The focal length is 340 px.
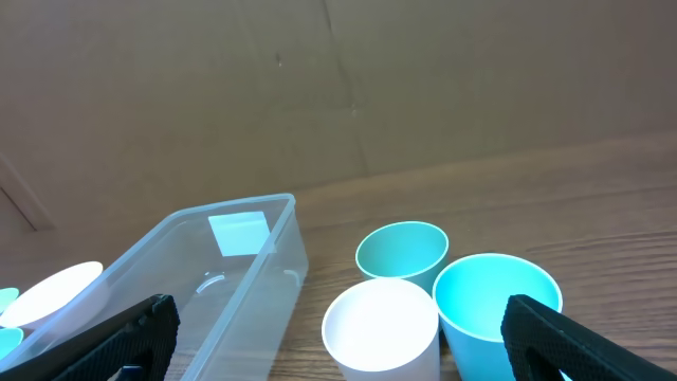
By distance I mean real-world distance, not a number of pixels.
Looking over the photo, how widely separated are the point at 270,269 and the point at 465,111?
0.416 metres

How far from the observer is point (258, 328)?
11.68 inches

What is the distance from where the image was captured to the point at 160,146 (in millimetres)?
695

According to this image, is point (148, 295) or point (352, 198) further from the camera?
point (352, 198)

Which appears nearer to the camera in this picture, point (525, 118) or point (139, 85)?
point (525, 118)

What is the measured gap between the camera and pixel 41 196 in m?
0.820

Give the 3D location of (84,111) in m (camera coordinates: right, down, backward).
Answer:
(-0.510, -0.157, -0.689)

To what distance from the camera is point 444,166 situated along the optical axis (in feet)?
1.966

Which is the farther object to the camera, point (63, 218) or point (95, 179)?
point (63, 218)

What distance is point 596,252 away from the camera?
1.105ft

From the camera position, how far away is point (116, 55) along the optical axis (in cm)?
62.3

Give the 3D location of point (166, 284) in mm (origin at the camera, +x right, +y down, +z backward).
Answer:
(-204, 115, -412)

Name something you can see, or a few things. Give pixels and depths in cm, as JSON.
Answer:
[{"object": "white cup", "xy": [382, 328], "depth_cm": 23.0}]

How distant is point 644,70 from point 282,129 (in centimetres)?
56.3

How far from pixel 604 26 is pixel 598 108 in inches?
4.57

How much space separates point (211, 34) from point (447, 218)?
0.484m

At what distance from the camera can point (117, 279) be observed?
35.7cm

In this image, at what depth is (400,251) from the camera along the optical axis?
0.327 metres
